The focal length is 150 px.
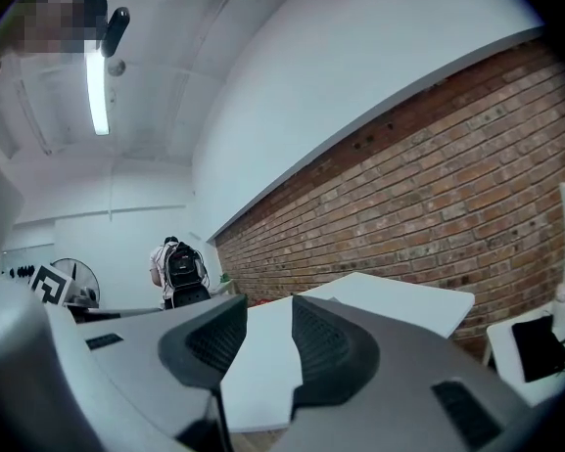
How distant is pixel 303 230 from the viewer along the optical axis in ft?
3.27

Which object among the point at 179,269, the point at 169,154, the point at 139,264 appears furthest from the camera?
the point at 169,154

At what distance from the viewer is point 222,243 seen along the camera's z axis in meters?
2.07

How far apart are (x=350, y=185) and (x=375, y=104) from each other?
405 mm

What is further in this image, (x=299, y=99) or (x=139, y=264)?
(x=139, y=264)

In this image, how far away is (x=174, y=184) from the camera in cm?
221.7

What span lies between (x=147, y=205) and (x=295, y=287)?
8.288 ft

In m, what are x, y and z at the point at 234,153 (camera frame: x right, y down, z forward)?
(-0.448, -0.697, 1.265)

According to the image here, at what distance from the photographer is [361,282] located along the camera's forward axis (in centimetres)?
59.0

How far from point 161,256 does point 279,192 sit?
1188 mm

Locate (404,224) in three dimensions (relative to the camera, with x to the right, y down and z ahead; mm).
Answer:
(557, -6, 573)

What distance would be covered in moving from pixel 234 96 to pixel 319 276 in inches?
72.91

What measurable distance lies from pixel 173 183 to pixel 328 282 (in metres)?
2.85

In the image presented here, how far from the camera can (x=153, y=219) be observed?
1847mm

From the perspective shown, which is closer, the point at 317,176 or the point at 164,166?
the point at 317,176

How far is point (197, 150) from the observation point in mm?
2183

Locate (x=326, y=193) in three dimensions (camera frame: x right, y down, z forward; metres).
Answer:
(0.260, -0.192, 0.843)

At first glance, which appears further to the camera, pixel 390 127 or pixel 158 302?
pixel 158 302

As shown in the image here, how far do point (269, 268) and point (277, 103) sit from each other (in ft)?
4.31

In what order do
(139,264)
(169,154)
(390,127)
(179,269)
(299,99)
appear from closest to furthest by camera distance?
(390,127) < (299,99) < (179,269) < (139,264) < (169,154)

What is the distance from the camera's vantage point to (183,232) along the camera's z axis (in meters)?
2.12

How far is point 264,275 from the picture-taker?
4.518 ft

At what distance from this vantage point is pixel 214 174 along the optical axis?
1.65 metres
